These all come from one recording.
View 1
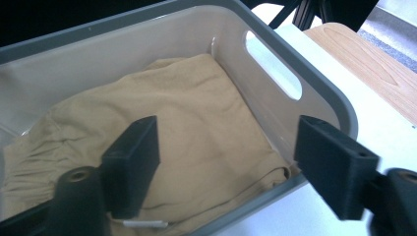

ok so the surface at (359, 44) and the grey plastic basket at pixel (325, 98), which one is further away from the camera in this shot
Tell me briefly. the surface at (359, 44)
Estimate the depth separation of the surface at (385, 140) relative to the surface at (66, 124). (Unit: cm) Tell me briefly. About 3.0 centimetres.
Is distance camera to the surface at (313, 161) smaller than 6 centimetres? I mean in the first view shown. no
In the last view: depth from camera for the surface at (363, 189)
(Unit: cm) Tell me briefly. 6.8 centimetres from the camera.
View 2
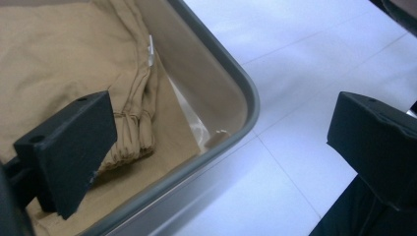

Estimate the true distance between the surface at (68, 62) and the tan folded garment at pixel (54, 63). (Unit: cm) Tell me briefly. Estimated: 1.2 centimetres.
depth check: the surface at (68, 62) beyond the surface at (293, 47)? no
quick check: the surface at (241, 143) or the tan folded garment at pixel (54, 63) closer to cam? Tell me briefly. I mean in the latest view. The tan folded garment at pixel (54, 63) is closest.
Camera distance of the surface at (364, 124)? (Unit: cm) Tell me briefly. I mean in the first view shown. It's roughly 22.1 centimetres from the lens.
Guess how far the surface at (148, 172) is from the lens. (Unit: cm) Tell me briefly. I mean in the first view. I'd estimate 8.6 centimetres.
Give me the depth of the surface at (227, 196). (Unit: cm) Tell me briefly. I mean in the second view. The camera is 20.3 centimetres from the surface at (227, 196).
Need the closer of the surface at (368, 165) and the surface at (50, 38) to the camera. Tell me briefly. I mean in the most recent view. The surface at (368, 165) is closer to the camera.
